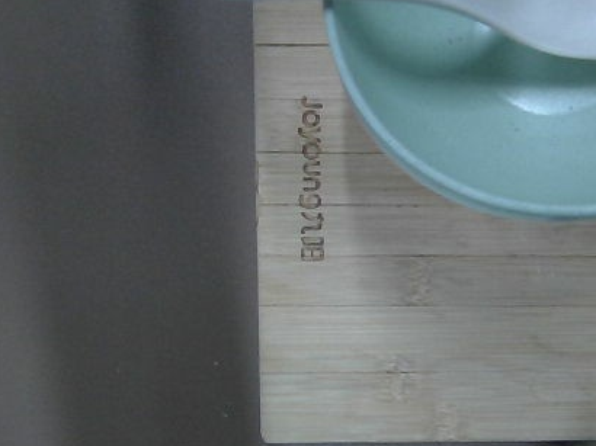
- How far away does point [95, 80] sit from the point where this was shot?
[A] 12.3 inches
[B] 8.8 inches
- A
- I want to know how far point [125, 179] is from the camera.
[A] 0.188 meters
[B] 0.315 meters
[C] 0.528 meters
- B
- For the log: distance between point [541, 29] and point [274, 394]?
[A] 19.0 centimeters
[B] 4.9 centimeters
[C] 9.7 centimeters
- A
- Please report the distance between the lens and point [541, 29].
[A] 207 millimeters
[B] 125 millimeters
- A
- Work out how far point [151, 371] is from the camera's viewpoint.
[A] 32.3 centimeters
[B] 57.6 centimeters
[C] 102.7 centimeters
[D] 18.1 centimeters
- A
